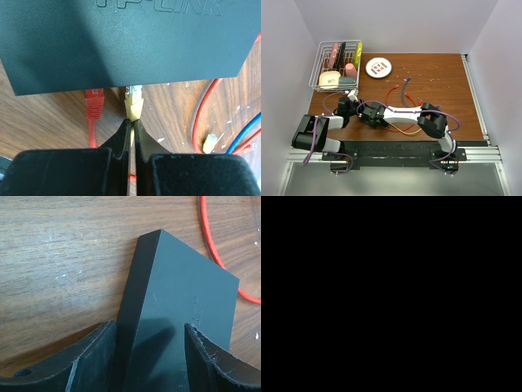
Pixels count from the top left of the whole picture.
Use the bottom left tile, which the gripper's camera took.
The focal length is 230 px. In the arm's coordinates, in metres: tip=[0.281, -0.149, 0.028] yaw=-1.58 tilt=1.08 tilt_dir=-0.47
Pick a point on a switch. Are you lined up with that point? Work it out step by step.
Switch: at (182, 287)
Where the gripper would land if lowered straight down: (149, 327)
Error right in the image ~ 0.022 m
Error up in the image ~ 0.026 m
Image right, in the arm's axes = (cos(yaw), sin(yaw)) = (cos(-1.58), sin(-1.58)) = (-0.009, -1.000)
Image up, in the arm's axes = (-sin(yaw), cos(yaw)) = (1.000, -0.009)
Move = error right * image right + error up * image up = 0.022 * (-0.009, -1.000) + 0.026 * (1.000, -0.009) = (0.026, -0.022) m
New position = tip + move = (0.281, -0.149) + (0.026, -0.022) = (0.307, -0.171) m
Distance to move = sqrt(0.026**2 + (-0.022)**2) = 0.034 m
Lined up (within 0.02 m)? 0.034 >= 0.02, so no
